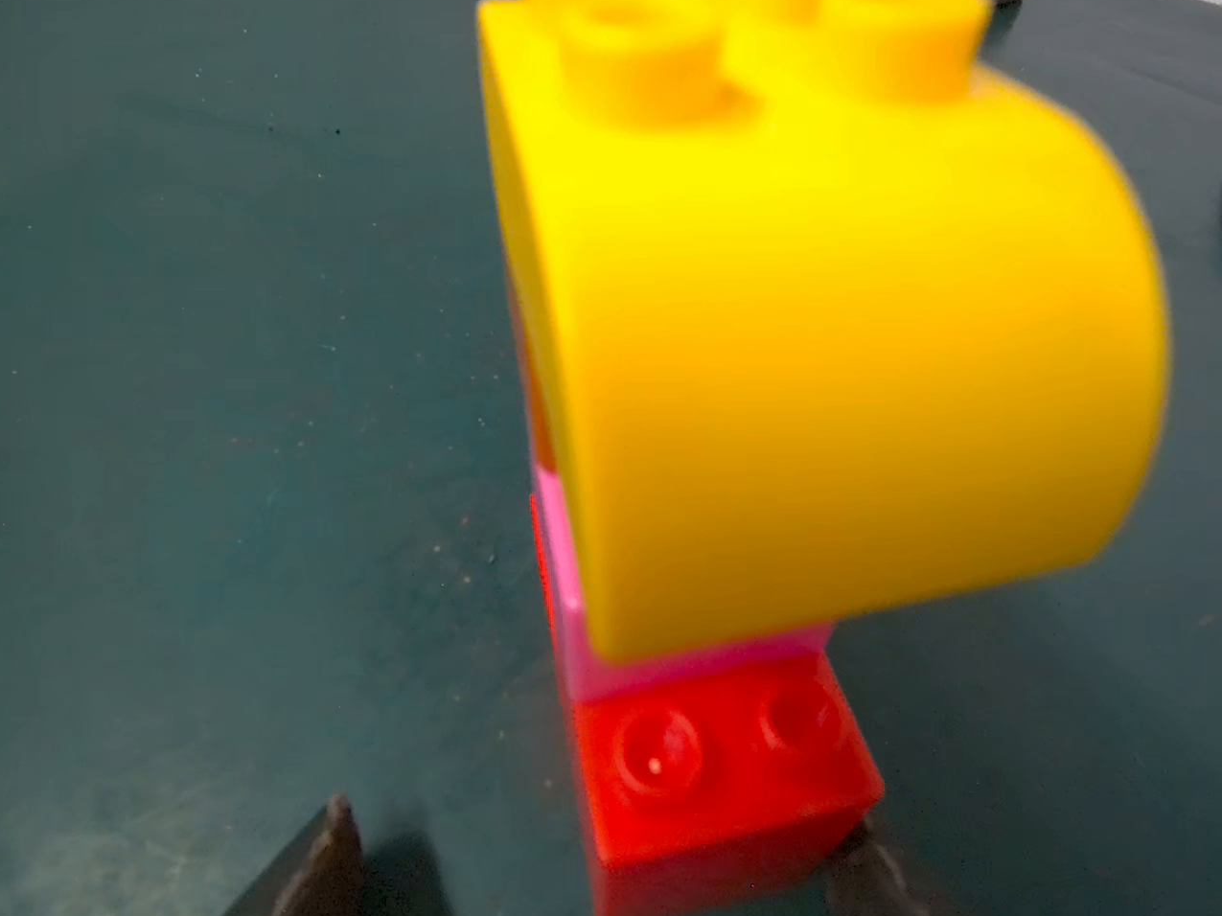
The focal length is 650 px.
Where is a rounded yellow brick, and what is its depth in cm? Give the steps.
Location: (904, 22)
Edge pixels: (820, 30), (980, 41)
Span in pixels = √((980 - 820)² + (41 - 30)²) = 160 px
Physical span ≈ 1.1 cm
Distance = focal length × physical span / span in pixels = 650 × 1.1 / 160 = 4.5 cm
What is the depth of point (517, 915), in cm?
9.3
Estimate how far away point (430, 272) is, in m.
0.203
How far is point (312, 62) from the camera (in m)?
0.321
